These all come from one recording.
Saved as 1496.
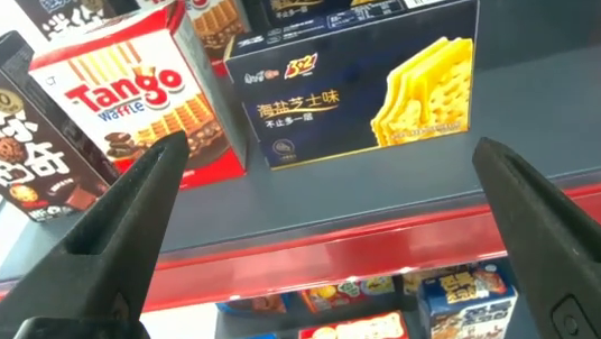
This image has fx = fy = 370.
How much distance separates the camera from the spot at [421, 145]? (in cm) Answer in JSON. {"value_cm": 28.3}
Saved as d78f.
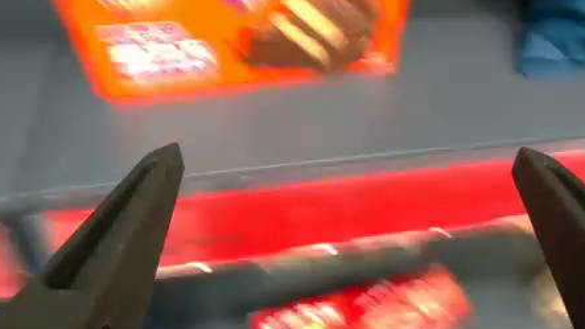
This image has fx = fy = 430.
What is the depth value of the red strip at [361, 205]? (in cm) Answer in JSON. {"value_cm": 25.0}
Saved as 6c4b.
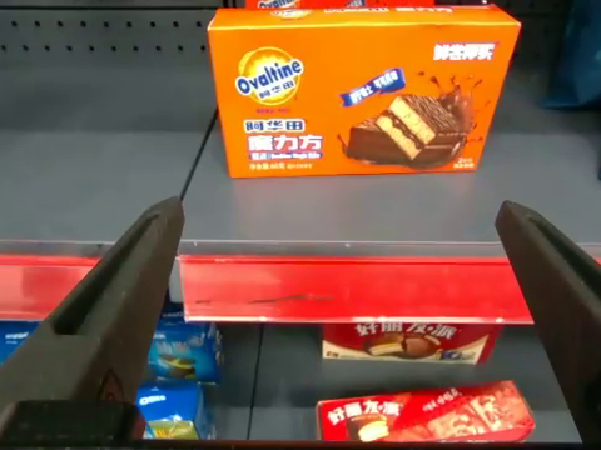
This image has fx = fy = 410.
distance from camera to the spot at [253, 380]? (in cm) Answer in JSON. {"value_cm": 57.9}
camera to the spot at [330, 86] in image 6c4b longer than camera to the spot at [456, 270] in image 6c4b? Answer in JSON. {"value": true}
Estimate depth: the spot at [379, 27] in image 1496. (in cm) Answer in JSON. {"value_cm": 22.4}
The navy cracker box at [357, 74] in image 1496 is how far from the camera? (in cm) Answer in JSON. {"value_cm": 24.6}
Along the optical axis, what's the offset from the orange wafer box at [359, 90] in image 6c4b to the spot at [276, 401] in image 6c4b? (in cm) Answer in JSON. {"value_cm": 25.9}
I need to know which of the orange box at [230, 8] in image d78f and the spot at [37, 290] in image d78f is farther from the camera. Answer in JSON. {"value": "orange box at [230, 8] in image d78f"}
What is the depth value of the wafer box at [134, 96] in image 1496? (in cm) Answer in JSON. {"value_cm": 23.8}
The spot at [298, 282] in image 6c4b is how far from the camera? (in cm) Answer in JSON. {"value_cm": 25.8}
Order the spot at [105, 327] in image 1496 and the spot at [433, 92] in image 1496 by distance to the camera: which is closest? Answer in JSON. {"value": "spot at [105, 327] in image 1496"}
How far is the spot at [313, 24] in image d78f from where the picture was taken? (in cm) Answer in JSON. {"value_cm": 29.3}
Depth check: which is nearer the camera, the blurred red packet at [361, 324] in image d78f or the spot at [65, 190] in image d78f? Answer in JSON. {"value": "spot at [65, 190] in image d78f"}
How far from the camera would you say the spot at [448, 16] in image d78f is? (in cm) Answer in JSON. {"value_cm": 34.3}
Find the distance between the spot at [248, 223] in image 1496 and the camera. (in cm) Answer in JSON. {"value_cm": 27.3}
